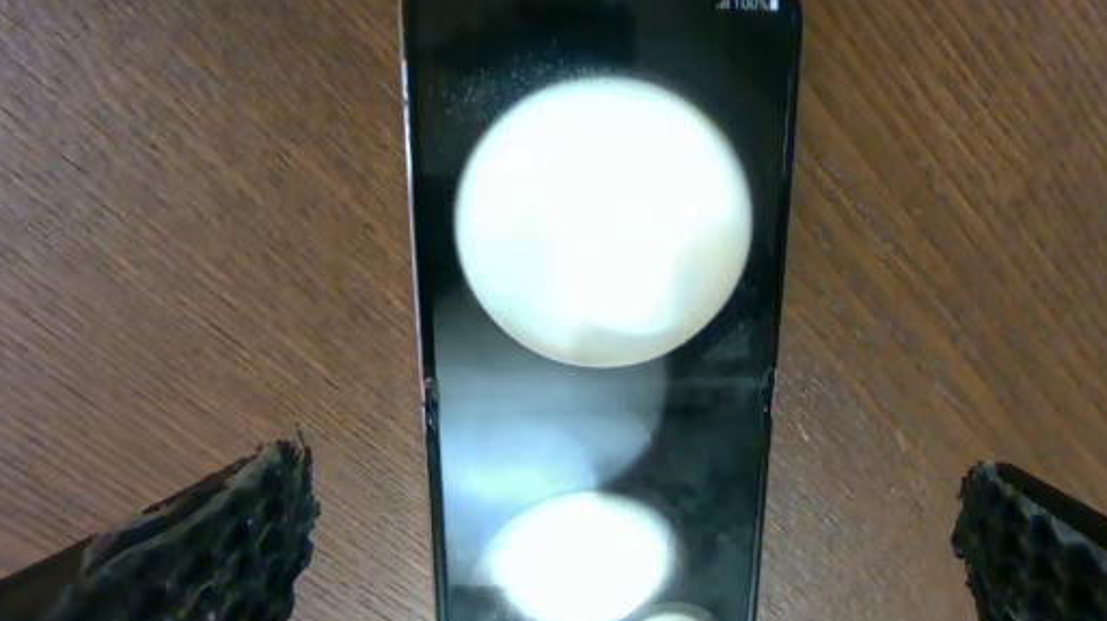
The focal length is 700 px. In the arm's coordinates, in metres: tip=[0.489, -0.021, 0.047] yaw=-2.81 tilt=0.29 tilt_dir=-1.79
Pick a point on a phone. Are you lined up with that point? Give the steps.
Phone: at (598, 74)
Where the gripper would land: (609, 365)
Offset right in the image ≈ -0.001 m
Offset up in the image ≈ 0.058 m
Image right, in the arm's axes = (cos(yaw), sin(yaw)) = (cos(-2.81), sin(-2.81)) = (-0.946, -0.326)
Image up, in the arm's axes = (-sin(yaw), cos(yaw)) = (0.326, -0.946)
Move = offset right * image right + offset up * image up = -0.001 * (-0.946, -0.326) + 0.058 * (0.326, -0.946) = (0.020, -0.055) m
Goal = tip + move = (0.489, -0.021) + (0.020, -0.055) = (0.509, -0.076) m
Distance to move = sqrt(0.020^2 + (-0.055)^2) = 0.059 m
Lined up (within 0.02 m)? 0.059 >= 0.02, so no
